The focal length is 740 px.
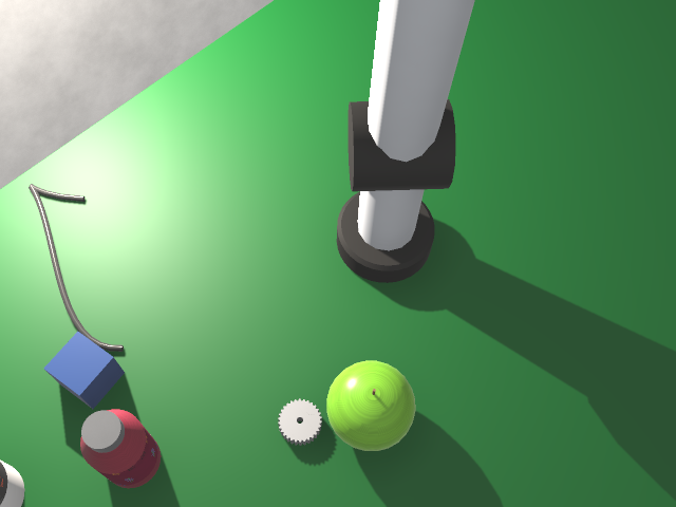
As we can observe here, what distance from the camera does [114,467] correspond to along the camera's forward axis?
58.8 centimetres

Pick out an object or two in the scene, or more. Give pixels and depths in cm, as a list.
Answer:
- bottle (119, 448): 58.2 cm
- block (85, 370): 66.0 cm
- gear (297, 415): 67.5 cm

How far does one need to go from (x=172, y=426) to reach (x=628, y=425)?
1.389ft

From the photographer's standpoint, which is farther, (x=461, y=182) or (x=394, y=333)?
(x=461, y=182)

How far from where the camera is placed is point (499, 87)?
874mm

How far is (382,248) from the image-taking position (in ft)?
2.394

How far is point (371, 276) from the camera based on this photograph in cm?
74.1

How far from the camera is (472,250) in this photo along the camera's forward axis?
773mm

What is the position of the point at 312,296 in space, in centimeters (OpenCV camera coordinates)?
(-2.6, 4.3, 74.5)

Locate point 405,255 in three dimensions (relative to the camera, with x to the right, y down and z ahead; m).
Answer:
(0.066, 0.002, 0.729)

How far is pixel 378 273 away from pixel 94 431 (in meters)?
0.302

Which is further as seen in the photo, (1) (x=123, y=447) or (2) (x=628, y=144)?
(2) (x=628, y=144)

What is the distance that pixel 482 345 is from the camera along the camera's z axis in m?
0.724

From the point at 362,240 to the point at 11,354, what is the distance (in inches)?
14.02

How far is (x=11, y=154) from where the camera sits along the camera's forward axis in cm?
103.8

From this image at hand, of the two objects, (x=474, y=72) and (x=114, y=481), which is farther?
(x=474, y=72)

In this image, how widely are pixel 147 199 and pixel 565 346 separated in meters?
0.457

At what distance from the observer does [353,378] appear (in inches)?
25.07
